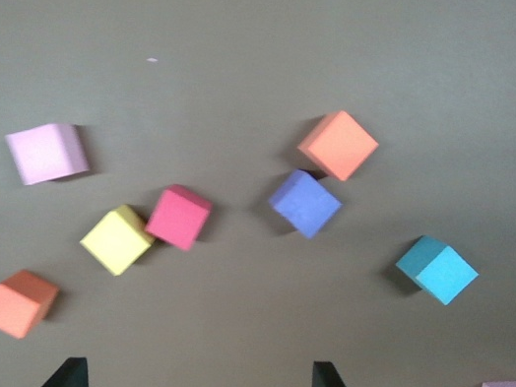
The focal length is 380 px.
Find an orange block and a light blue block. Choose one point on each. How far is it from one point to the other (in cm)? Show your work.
Orange block: pixel (21, 300), depth ≈ 50.3 cm
Light blue block: pixel (432, 264), depth ≈ 49.3 cm
Offset in the image plane ≈ 54.3 cm
Depth offset = 50.3 - 49.3 = 1.0 cm
Straight-line distance = √(offset in the image plane² + depth offset²) = √(54.3² + 1.0²) = 54.3 cm
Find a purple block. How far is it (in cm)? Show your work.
Position in the image: (47, 153)
Edges: (15, 161), (79, 144)
Span in pixels = √((79 - 15)² + (161 - 144)²) = 66 px
Actual span ≈ 8.1 cm
Depth = focal length × actual span / span in pixels = 380 × 8.1 / 66 = 46.6 cm
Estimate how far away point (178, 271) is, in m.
0.559
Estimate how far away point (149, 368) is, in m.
0.595
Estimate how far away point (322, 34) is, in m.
0.486
